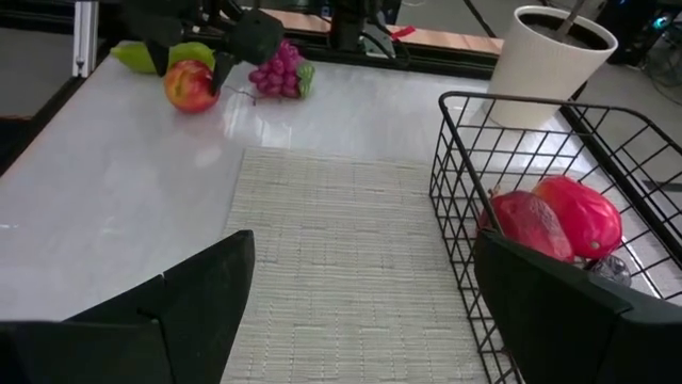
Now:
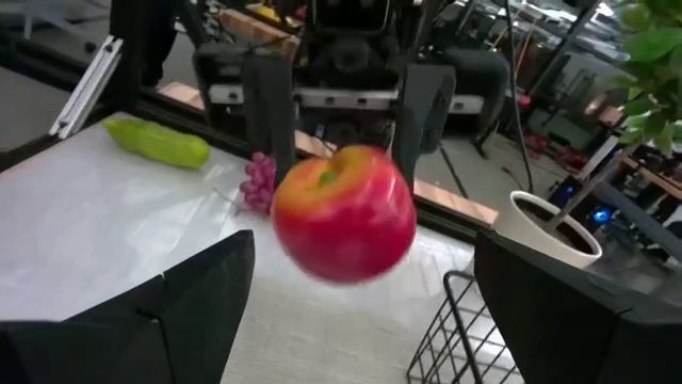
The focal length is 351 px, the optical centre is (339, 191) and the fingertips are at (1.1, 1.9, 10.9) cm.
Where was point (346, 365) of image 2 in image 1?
[374, 199]
